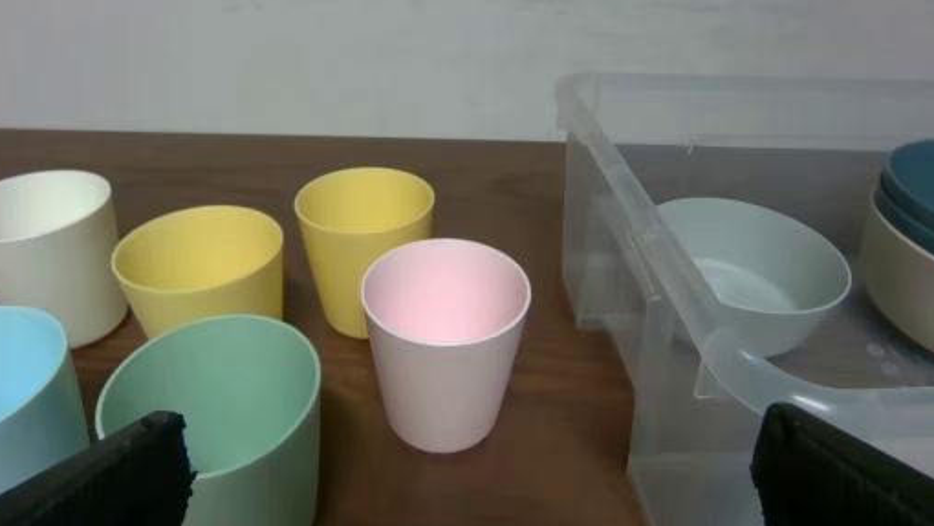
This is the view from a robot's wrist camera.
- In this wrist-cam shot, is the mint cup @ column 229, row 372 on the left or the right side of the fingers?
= left
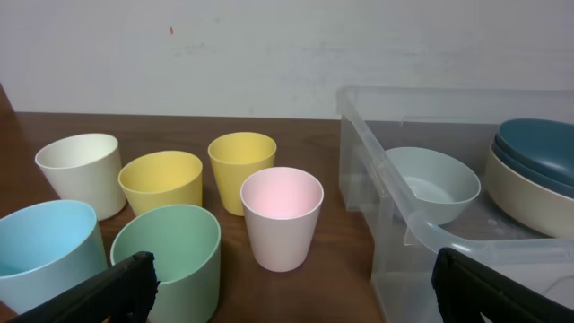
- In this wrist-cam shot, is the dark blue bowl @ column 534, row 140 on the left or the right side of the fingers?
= right
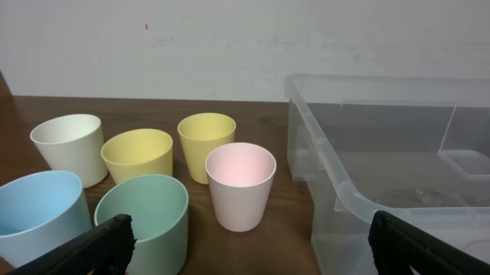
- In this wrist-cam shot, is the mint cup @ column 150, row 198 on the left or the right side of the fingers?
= left
